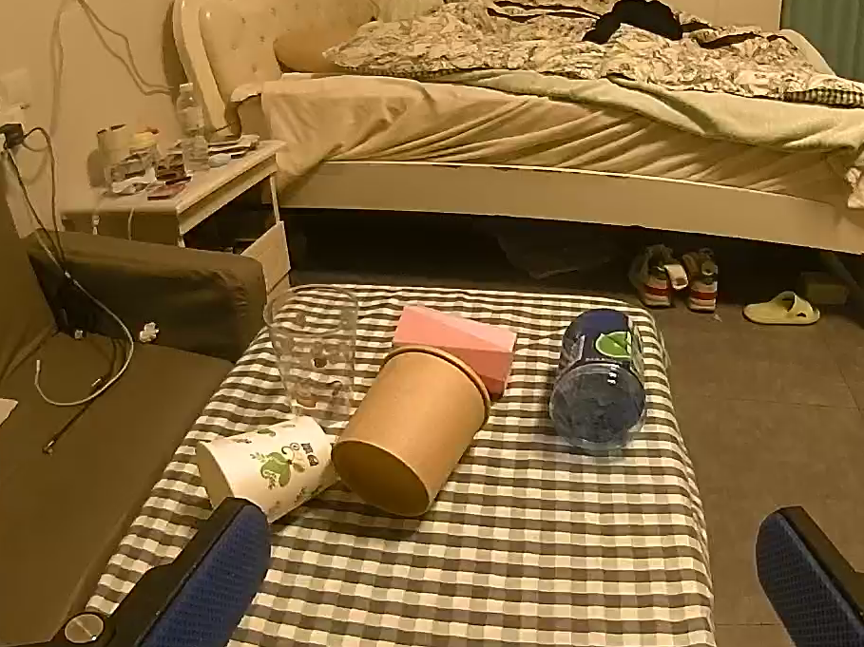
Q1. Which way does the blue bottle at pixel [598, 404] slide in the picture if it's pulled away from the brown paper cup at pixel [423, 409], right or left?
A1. right

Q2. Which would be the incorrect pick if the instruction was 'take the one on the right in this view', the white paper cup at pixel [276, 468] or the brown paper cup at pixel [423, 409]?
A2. the white paper cup

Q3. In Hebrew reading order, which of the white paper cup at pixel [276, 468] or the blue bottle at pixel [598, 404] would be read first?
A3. the blue bottle

